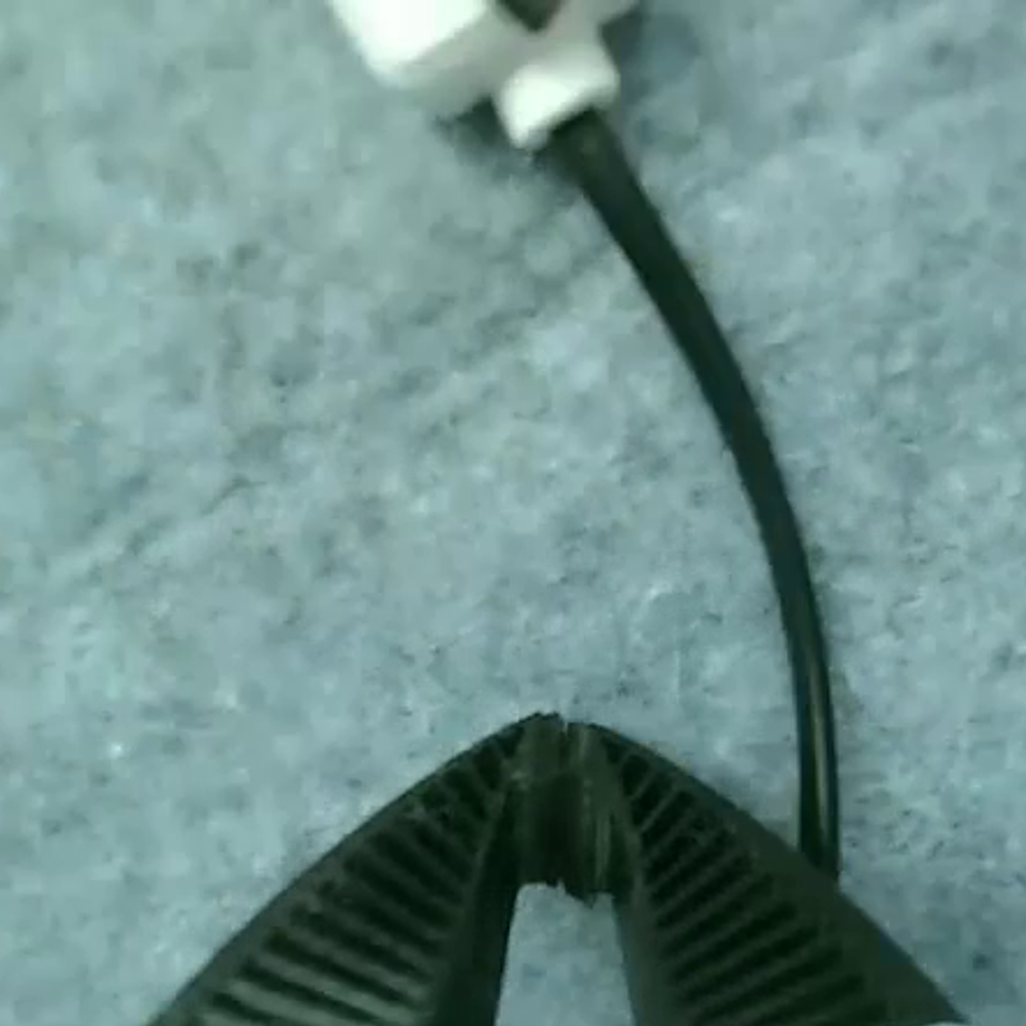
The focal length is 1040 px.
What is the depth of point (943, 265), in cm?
11.4
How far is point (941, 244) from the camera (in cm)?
11.3
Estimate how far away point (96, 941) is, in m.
0.137
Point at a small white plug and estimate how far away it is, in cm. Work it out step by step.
Pixel: (452, 56)
Edges: (376, 74), (617, 74)
Span in pixels = 617 − 376 = 241 px
Real span ≈ 2.4 cm
Distance = focal length × real span ÷ span in pixels = 1040 × 2.4 ÷ 241 = 10.4 cm
